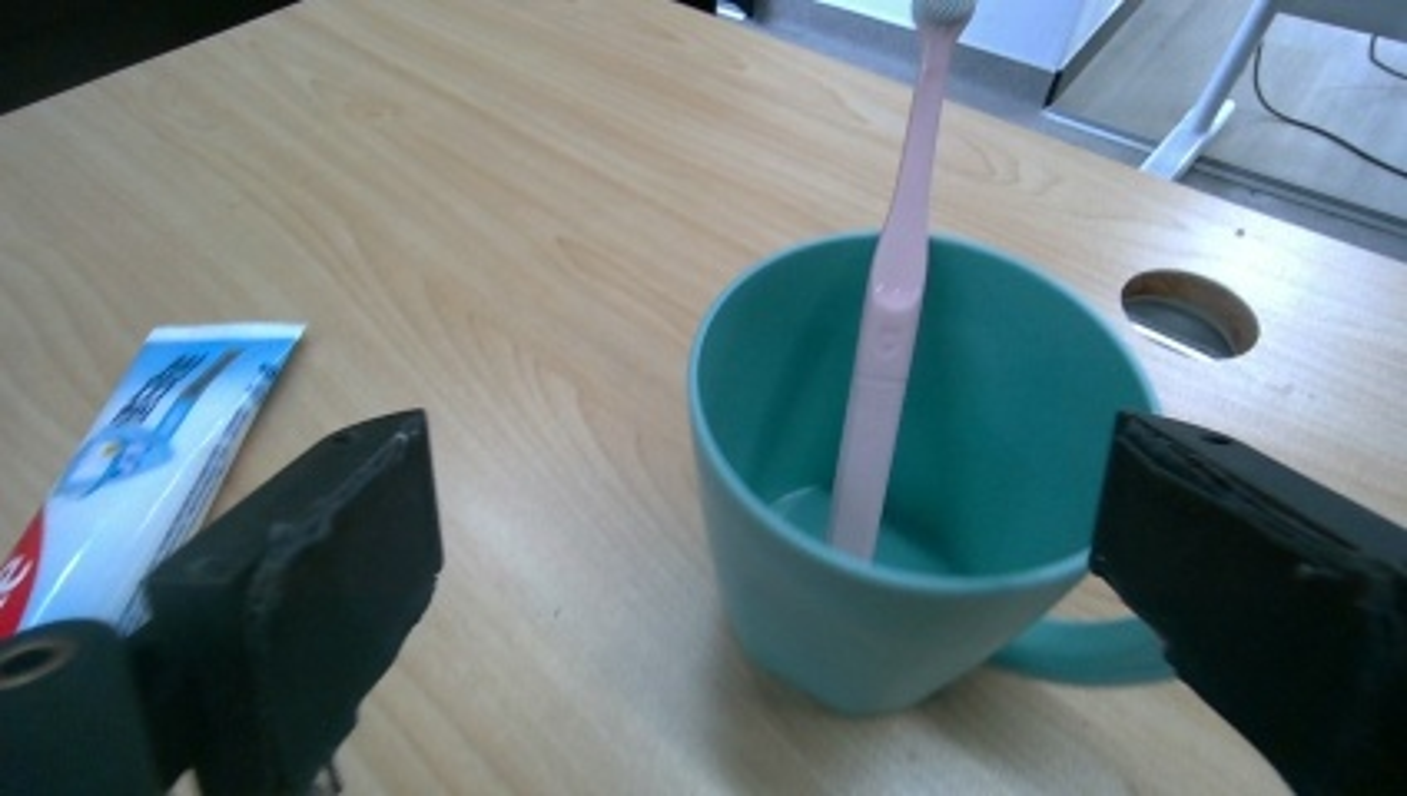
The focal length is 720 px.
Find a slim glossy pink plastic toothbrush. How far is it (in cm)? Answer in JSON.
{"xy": [881, 336], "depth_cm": 15.7}
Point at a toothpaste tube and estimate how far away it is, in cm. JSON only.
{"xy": [131, 502], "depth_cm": 21.0}
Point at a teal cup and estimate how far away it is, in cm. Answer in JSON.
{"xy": [877, 628], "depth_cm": 12.8}
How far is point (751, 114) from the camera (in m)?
0.379
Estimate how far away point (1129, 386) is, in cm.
14.0
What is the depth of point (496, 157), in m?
0.360
